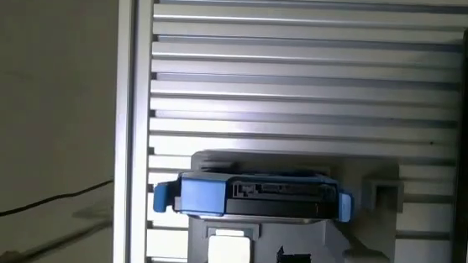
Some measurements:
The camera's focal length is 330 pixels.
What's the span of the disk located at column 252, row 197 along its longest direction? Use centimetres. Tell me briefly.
Looks like 10.9cm.

